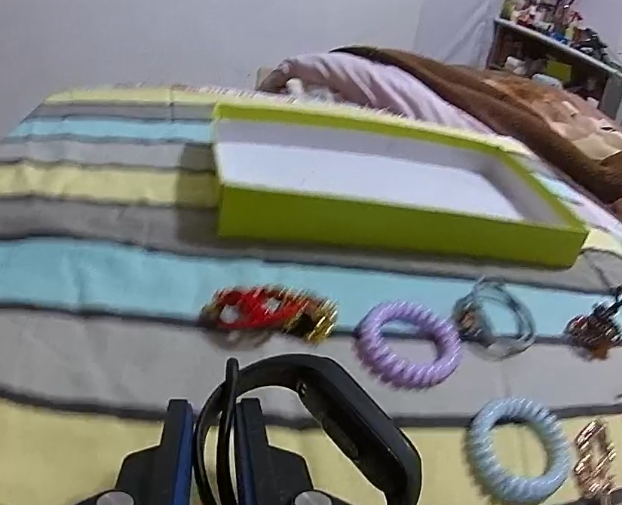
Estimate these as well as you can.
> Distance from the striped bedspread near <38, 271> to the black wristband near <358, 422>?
They're about 18 centimeters apart.
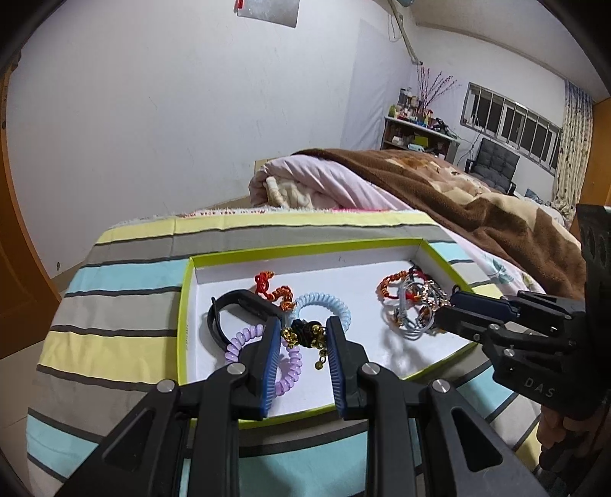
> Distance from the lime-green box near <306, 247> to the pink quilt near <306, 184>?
They're about 39 centimeters apart.
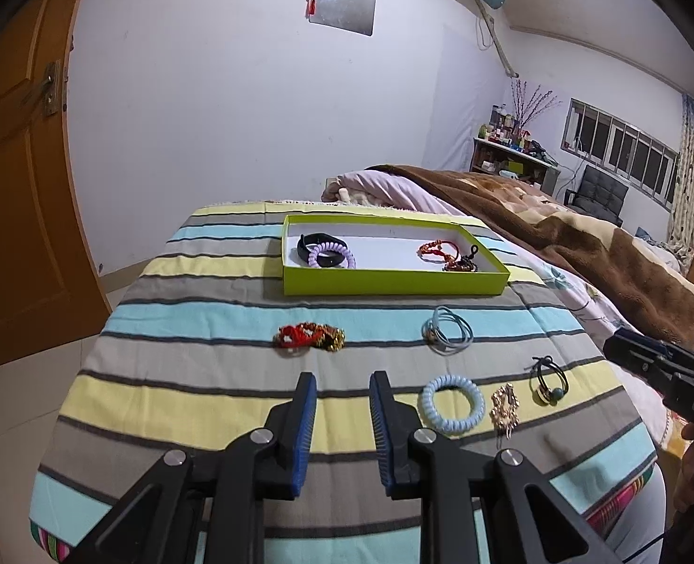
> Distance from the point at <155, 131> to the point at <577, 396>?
They're about 142 centimeters apart.
